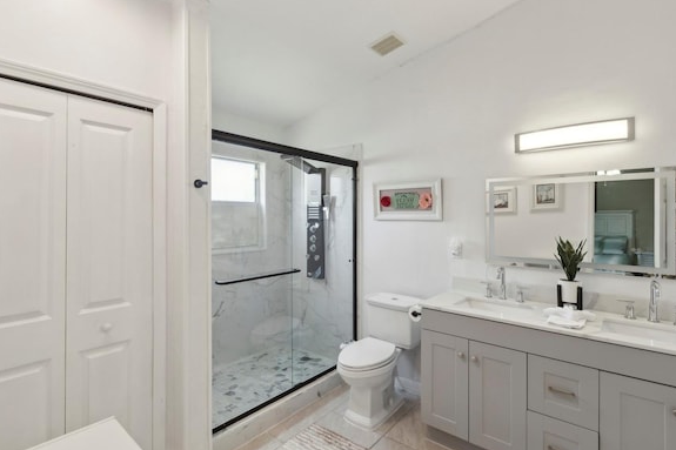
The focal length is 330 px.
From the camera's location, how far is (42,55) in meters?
1.46

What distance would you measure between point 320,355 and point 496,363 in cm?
172

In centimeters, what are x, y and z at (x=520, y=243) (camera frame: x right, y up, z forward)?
(120, -12, 213)

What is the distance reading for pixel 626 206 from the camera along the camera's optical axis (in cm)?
178

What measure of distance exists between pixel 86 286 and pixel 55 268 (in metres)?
0.14

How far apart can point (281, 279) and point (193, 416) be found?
1.39m

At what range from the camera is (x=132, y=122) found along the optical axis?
1711 mm

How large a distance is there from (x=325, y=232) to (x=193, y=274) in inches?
57.8

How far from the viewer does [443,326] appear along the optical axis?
1984mm

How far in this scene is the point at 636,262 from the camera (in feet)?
5.72

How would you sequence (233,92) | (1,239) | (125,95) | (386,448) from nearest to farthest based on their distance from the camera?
(1,239) < (125,95) < (386,448) < (233,92)

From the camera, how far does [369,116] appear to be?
9.45 ft

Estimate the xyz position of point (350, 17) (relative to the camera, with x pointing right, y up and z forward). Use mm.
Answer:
(84, 1302, 2063)

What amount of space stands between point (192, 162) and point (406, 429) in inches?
83.8

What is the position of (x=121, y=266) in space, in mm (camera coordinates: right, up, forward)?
(-1066, -203, 1692)

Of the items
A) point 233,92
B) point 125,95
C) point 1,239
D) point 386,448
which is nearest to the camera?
point 1,239

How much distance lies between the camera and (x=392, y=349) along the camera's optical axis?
2.34 metres

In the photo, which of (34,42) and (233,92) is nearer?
(34,42)

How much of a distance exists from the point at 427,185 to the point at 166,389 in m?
2.12

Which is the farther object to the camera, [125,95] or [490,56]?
[490,56]

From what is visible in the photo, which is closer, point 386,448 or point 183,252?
point 183,252

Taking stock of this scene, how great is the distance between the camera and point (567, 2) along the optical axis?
193 centimetres

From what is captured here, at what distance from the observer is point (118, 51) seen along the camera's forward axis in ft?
5.41
